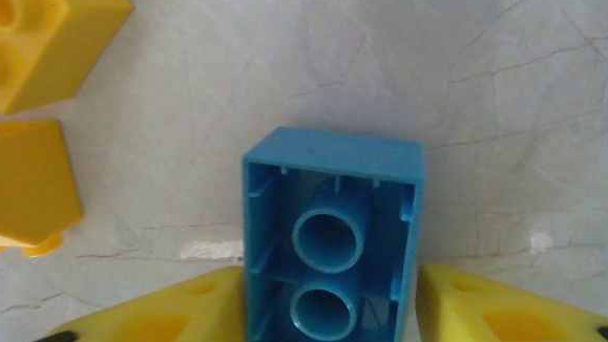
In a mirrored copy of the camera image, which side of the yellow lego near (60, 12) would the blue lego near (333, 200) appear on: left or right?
Left
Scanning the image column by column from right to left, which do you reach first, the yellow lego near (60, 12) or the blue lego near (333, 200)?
The blue lego
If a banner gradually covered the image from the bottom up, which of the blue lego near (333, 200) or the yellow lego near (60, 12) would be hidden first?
The blue lego
